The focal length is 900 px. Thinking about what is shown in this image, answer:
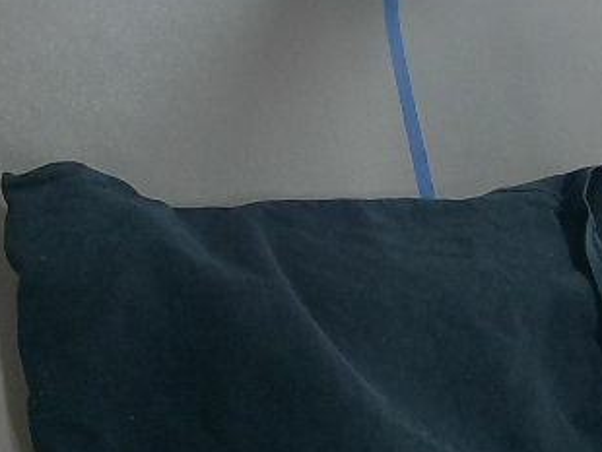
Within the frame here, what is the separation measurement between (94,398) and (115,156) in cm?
10.5

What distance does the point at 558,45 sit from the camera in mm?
575

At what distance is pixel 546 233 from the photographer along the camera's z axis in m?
0.490

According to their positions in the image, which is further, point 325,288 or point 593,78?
point 593,78

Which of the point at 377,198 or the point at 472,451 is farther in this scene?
the point at 377,198

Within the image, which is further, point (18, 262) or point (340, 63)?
point (340, 63)

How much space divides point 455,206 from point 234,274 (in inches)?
5.82

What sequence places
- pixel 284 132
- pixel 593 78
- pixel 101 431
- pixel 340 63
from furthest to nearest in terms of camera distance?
pixel 593 78
pixel 340 63
pixel 284 132
pixel 101 431

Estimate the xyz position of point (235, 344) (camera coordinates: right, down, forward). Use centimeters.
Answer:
(-2.5, 4.6, 34.9)

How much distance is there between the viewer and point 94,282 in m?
0.331

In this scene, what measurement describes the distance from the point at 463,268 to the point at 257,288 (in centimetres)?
12.9

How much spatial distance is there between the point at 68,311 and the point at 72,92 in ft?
0.326

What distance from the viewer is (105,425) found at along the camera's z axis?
12.67 inches

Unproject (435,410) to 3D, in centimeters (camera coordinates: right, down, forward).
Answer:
(6.1, 8.4, 41.0)

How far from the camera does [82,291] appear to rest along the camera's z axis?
0.328 meters

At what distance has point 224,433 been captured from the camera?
34.1 centimetres

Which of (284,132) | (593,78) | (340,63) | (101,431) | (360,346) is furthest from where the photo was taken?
(593,78)

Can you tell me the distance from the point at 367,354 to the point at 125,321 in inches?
4.64

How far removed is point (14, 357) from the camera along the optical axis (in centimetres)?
32.4

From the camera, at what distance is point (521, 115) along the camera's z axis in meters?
0.530

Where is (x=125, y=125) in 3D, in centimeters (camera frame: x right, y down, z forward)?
(-7.4, -4.3, 38.2)

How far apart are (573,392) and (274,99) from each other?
0.695 ft

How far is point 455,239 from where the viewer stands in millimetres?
452
